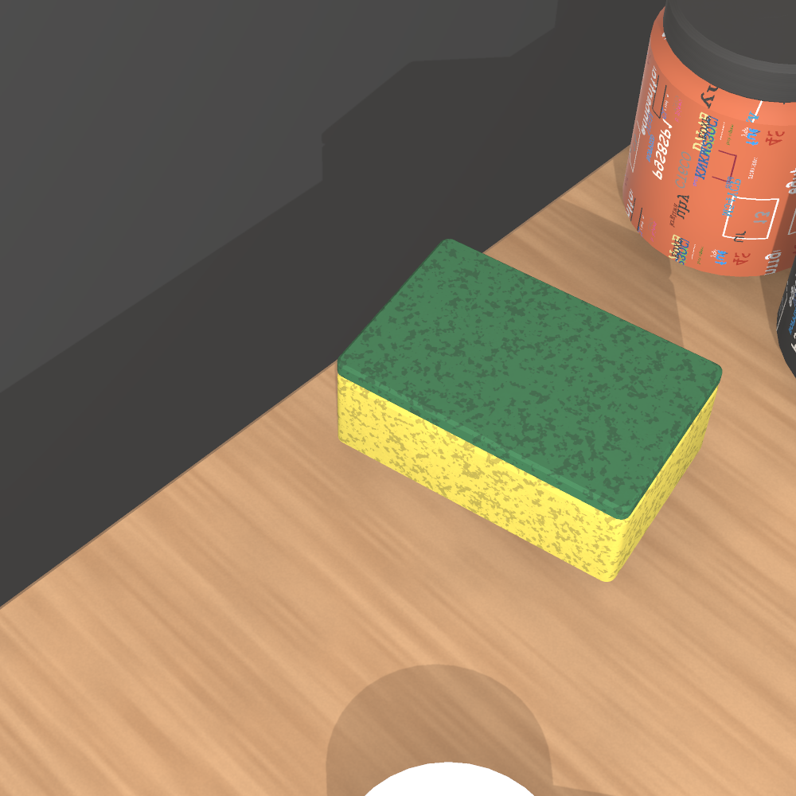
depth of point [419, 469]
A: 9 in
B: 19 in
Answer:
B
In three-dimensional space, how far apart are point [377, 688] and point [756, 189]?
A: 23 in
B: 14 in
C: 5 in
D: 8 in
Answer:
D
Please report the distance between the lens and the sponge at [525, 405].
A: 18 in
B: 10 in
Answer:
A
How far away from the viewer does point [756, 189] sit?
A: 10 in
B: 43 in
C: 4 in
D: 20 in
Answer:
D
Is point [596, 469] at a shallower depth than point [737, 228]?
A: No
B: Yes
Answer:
B
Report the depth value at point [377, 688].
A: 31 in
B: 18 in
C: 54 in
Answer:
B
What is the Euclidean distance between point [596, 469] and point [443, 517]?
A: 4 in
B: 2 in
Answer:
B
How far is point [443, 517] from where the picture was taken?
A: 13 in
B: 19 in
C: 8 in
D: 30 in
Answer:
B
